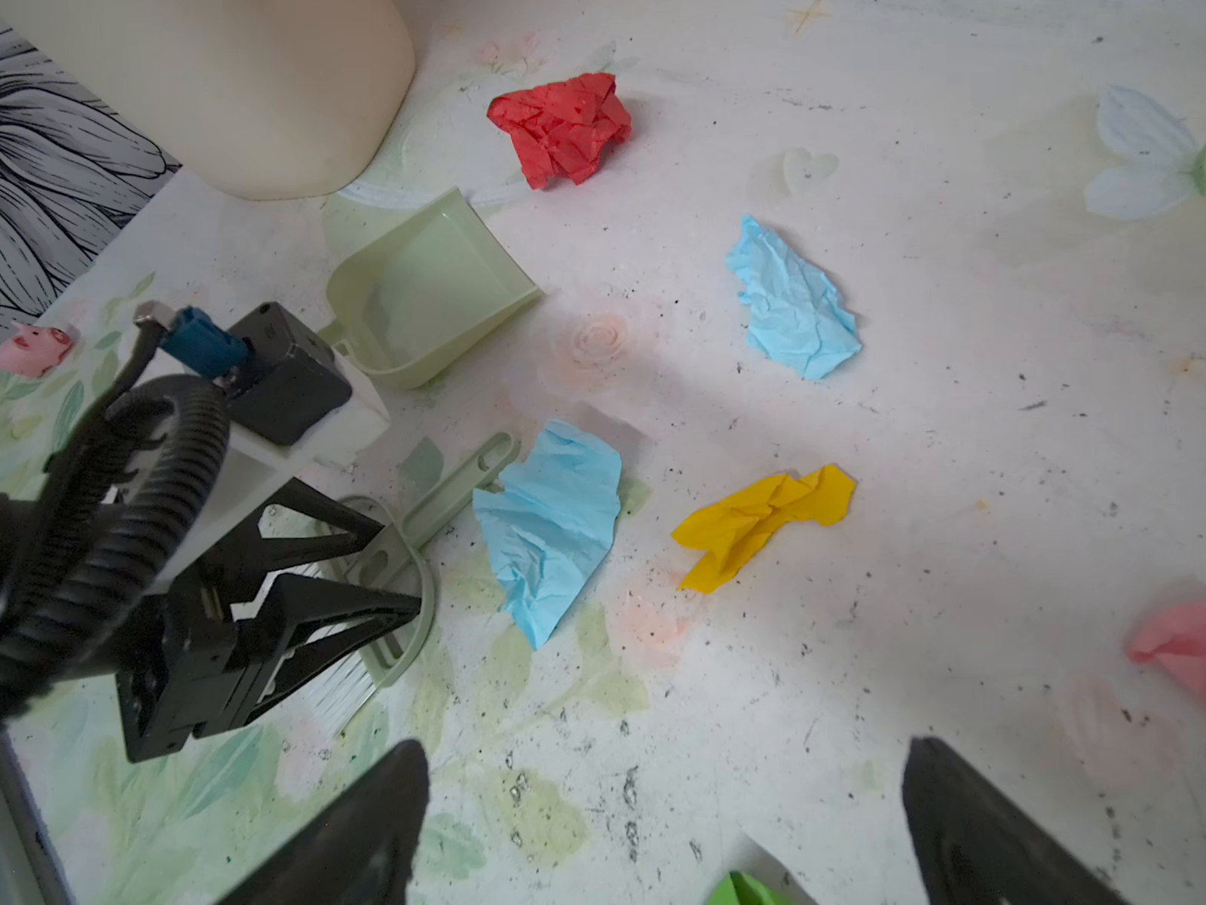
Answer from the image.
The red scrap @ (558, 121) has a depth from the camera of 0.320 meters.
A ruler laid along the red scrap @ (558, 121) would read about 0.077 meters.
